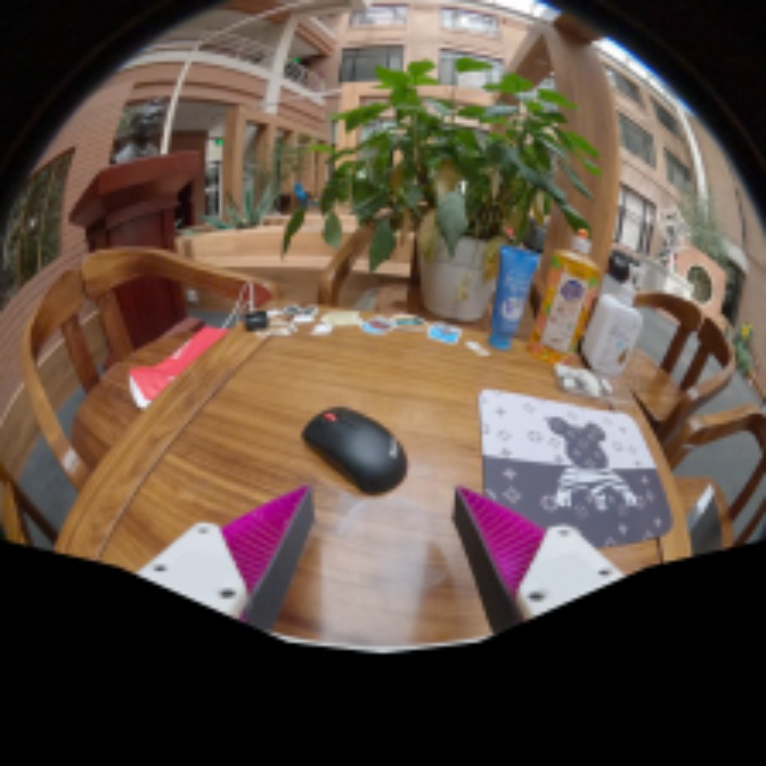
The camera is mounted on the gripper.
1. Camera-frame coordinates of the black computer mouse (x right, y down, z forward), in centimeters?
(-2.4, 5.2, 23.9)
